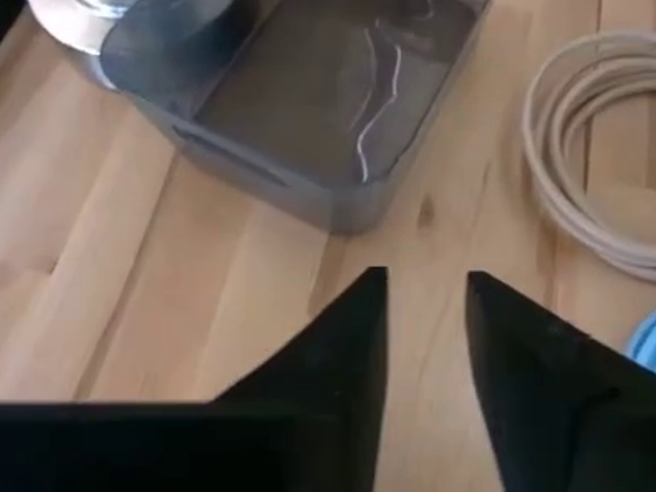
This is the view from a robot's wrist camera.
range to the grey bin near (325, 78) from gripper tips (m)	0.23
